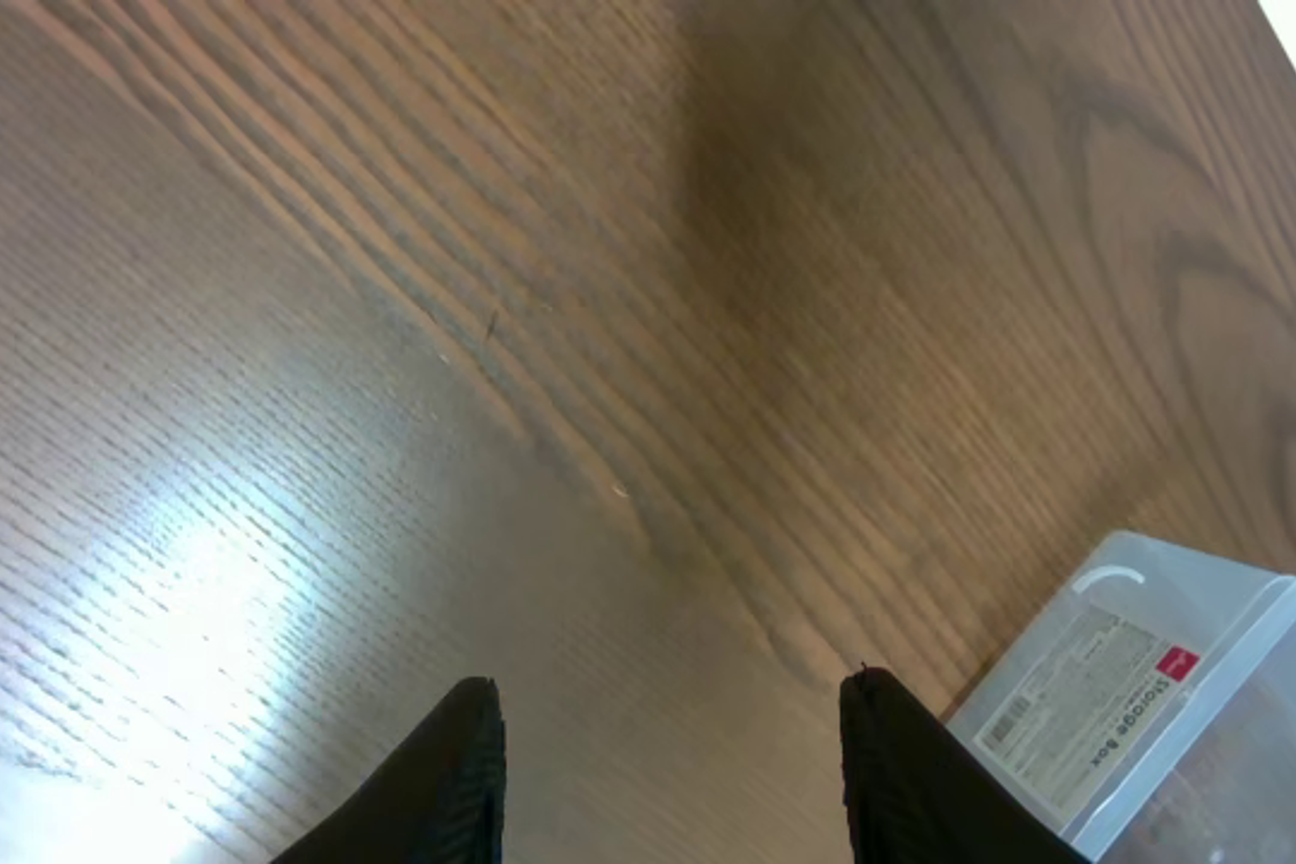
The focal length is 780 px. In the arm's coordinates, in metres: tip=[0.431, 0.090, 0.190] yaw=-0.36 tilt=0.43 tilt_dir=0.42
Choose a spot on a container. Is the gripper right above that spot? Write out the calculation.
Container: pixel (1225, 673)
Where the gripper would land: (537, 441)
Offset right in the picture: about 0.218 m
Offset up in the picture: about -0.072 m
Picture right, in the arm's axes = (cos(yaw), sin(yaw)) = (cos(-0.36), sin(-0.36)) = (0.936, -0.352)
Picture up, in the arm's axes = (-sin(yaw), cos(yaw)) = (0.352, 0.936)
Move = offset right * picture right + offset up * picture up = 0.218 * (0.936, -0.352) + (-0.072) * (0.352, 0.936) = (0.179, -0.144) m
New position = tip + move = (0.431, 0.090) + (0.179, -0.144) = (0.610, -0.054) m
Length of the move = sqrt(0.179^2 + (-0.144)^2) = 0.230 m
Lined up (within 0.02 m)? 0.230 >= 0.02, so no
